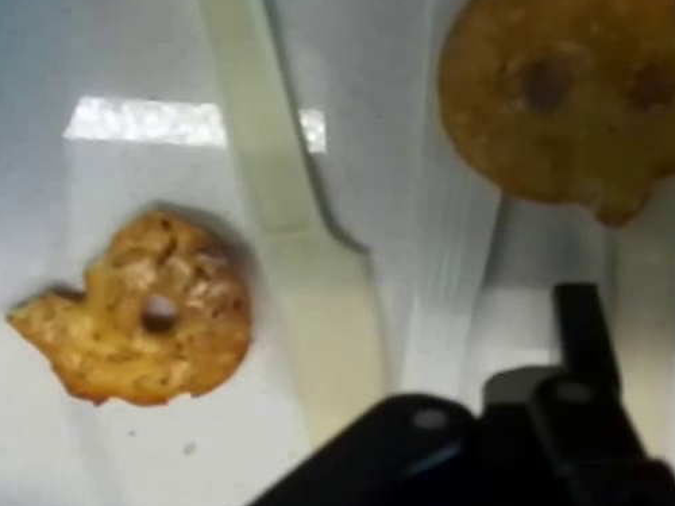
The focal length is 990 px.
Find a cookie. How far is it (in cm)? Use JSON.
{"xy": [143, 339], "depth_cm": 17.2}
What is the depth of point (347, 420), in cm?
18.4
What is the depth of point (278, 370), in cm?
18.0
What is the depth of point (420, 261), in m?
0.170
